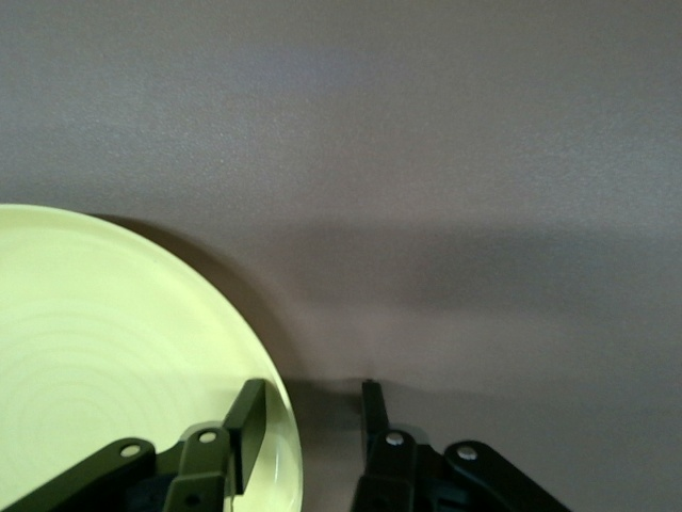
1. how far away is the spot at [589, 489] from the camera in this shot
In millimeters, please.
159 mm
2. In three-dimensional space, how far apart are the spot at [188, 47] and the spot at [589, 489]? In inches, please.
8.7 in
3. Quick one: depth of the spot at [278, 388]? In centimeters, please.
14.0 cm
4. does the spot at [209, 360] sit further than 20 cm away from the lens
no
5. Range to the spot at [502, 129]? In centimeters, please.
14.1 cm
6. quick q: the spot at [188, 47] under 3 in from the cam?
no
